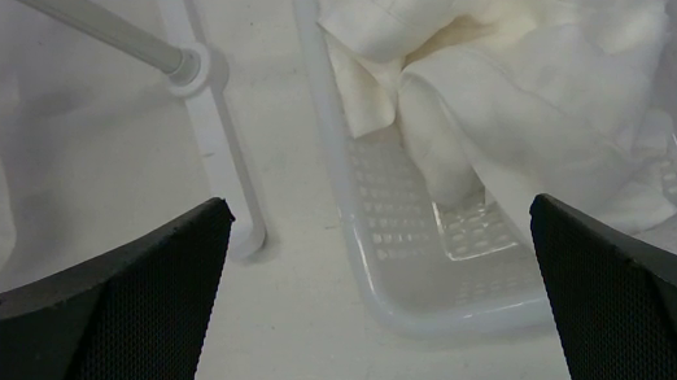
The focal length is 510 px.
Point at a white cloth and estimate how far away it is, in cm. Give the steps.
Location: (494, 14)
Edge pixels: (333, 60), (664, 32)
Span in the image = sqrt((664 - 333)**2 + (60 - 32)**2) = 332 px
Physical span ~ 19.9 cm
Distance from the camera = focal length * physical span / span in the image = 510 * 19.9 / 332 = 30.6 cm
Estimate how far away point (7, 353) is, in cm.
6.1
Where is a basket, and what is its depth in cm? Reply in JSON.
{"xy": [436, 271], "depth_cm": 35.7}
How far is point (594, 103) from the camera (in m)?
0.261
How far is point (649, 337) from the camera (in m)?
0.083
